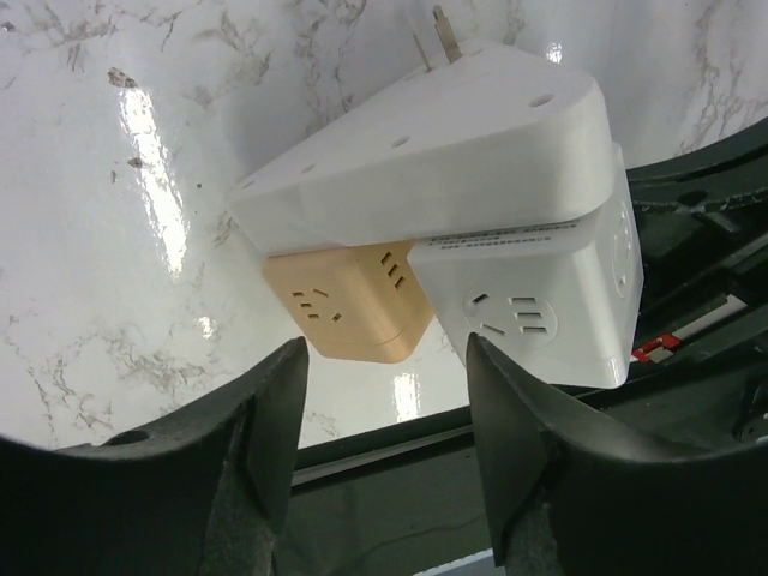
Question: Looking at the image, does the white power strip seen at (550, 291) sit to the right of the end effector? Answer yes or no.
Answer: yes

